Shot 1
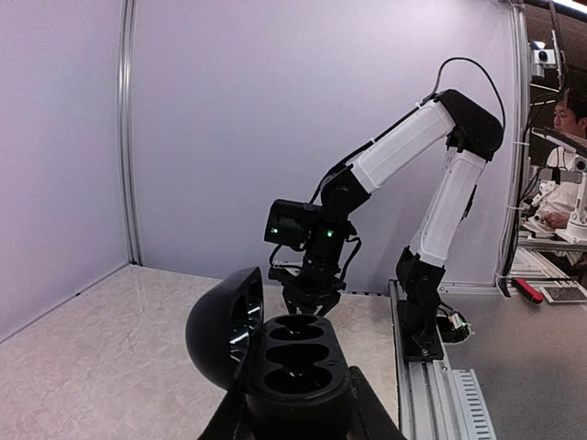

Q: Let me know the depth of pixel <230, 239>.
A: Roughly 83.5 centimetres.
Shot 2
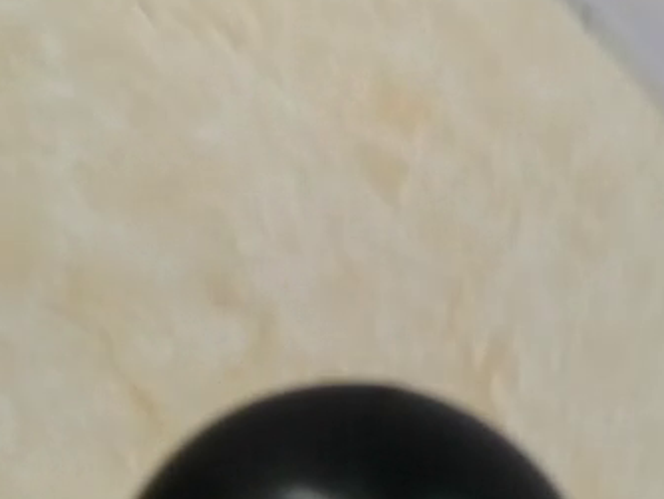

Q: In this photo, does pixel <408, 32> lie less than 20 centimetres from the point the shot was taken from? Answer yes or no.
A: no
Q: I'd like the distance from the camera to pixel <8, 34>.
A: It's roughly 46.8 centimetres from the lens.
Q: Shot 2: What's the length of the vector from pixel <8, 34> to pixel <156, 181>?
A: Just about 11.4 centimetres.
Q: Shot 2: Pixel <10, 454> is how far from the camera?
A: That's 33.3 centimetres.
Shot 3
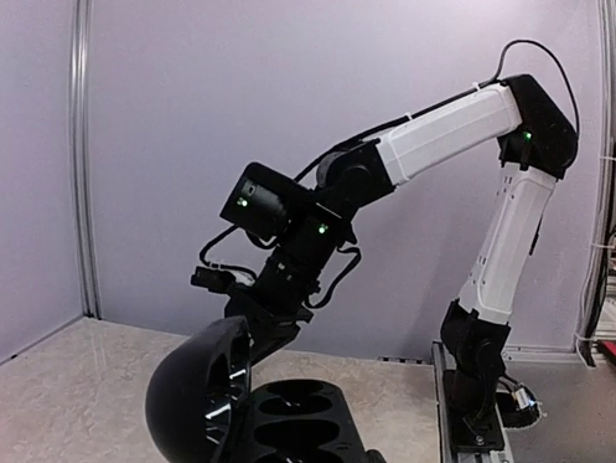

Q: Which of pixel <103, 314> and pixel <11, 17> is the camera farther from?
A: Farther: pixel <103, 314>
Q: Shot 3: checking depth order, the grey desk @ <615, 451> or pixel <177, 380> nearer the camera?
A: Pixel <177, 380>, it seems.
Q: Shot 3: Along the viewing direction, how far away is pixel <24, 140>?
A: 69.1 centimetres or so.
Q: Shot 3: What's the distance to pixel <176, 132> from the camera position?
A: It's roughly 79.7 centimetres from the lens.
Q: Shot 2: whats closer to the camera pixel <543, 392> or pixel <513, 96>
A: Pixel <543, 392> is nearer.
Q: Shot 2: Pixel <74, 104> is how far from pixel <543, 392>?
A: Around 24.1 centimetres, point to point.
